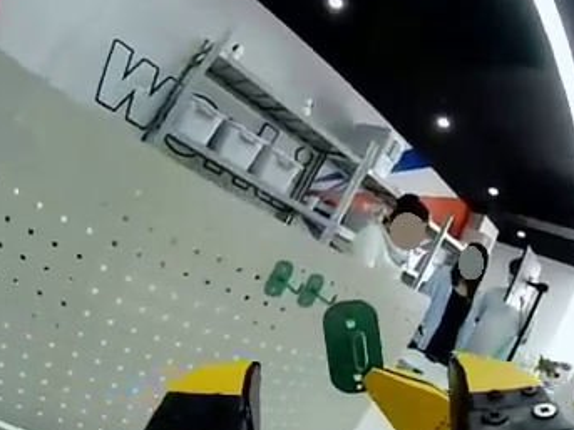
> Report the depth value at pixel (123, 106). Give it in cm. Just the number.
230
> How far into the scene is pixel (253, 76), counting from the camera? Give it in cm. Just the number.
216
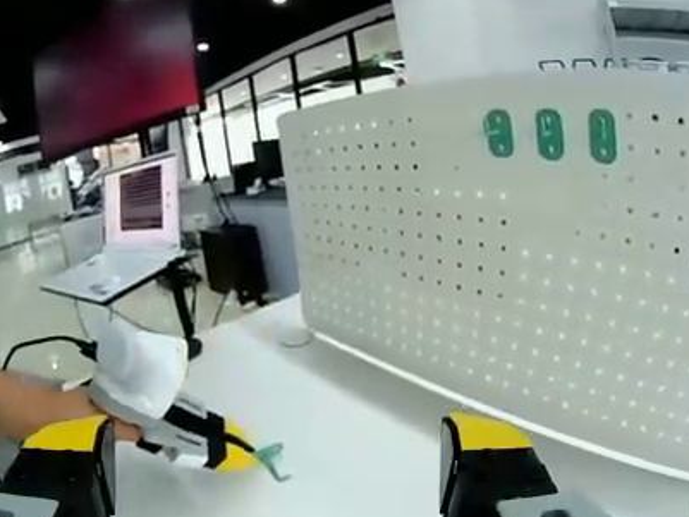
> Report the depth value at pixel (14, 194). Give it in cm. Just the number.
385
> How far into the scene is pixel (310, 488), counting from the camera? Give it in cm. Just the number.
31
